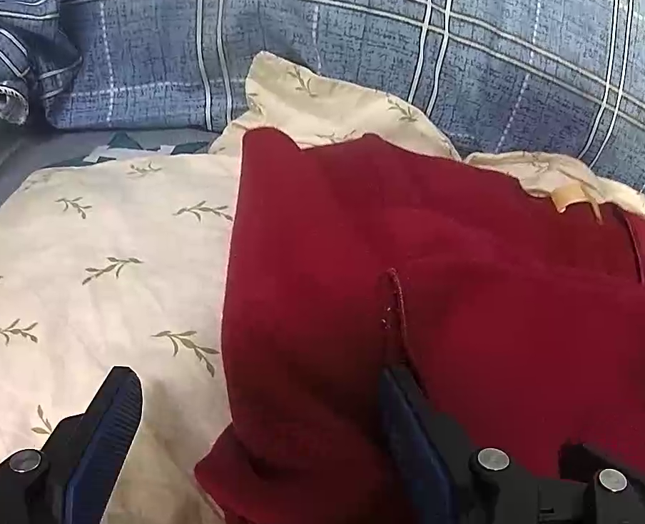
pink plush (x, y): Pink plush not visible
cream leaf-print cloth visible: Yes
